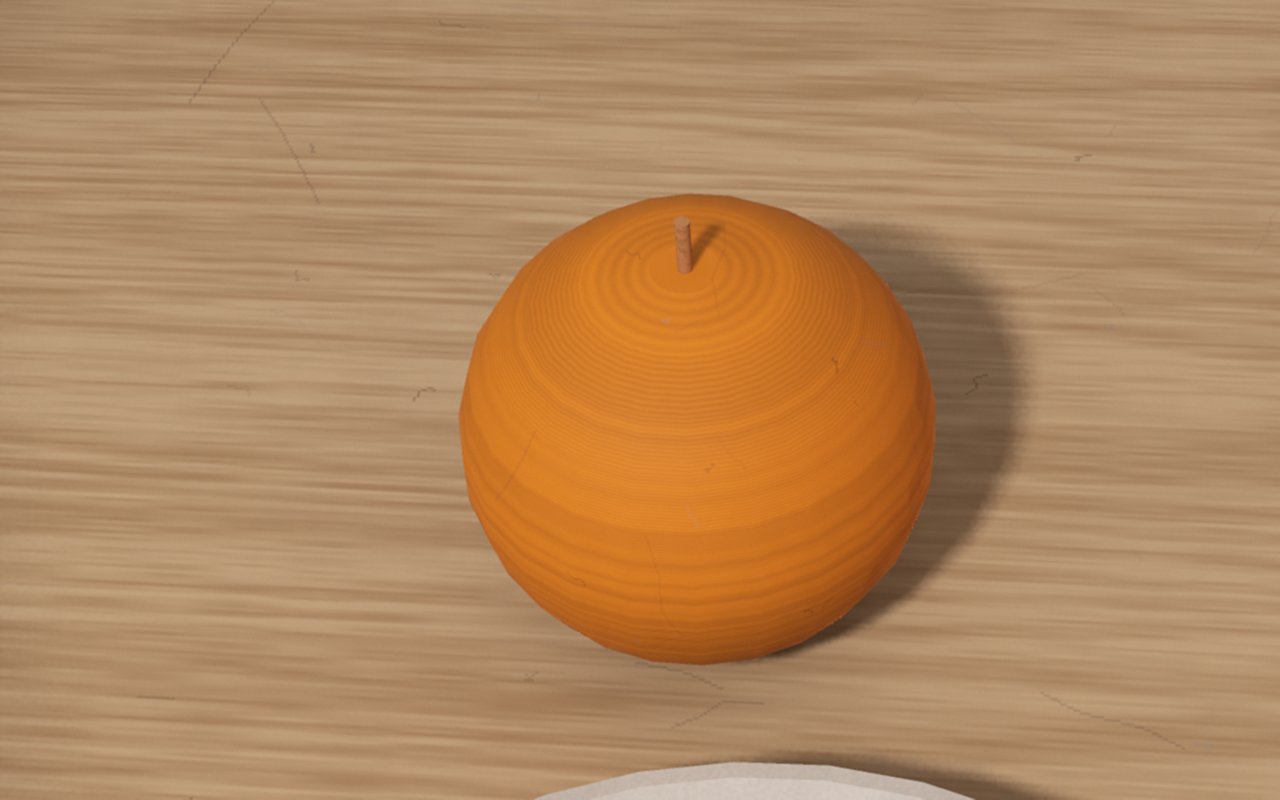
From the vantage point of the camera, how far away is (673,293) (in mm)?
508

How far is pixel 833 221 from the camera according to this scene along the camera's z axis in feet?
2.06

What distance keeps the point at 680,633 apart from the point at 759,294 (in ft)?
0.18

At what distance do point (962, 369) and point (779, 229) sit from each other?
0.279 feet

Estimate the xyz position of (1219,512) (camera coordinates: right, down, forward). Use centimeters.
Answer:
(10.3, 2.0, 56.7)

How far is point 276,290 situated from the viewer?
2.045 feet

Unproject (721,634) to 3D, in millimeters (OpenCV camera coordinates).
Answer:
(13, 38, 517)

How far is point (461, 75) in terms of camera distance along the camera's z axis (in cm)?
66.6

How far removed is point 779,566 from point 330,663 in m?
0.09

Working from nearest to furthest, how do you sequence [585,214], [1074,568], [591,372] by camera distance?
[591,372], [1074,568], [585,214]

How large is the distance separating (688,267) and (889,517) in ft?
0.17

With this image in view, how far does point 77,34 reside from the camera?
68.4cm

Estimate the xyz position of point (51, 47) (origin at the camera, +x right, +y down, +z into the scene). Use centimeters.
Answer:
(-12.5, -7.5, 68.1)

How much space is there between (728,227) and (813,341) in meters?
0.03

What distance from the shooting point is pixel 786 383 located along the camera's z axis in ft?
1.65

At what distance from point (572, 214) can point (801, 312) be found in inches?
5.21

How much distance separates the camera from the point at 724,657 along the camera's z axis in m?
0.53

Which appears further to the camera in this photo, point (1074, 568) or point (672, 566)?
point (1074, 568)

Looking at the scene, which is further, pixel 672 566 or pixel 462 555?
pixel 462 555

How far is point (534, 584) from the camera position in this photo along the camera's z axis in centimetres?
52.3

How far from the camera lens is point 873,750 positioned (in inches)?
21.05

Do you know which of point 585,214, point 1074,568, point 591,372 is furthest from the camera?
point 585,214
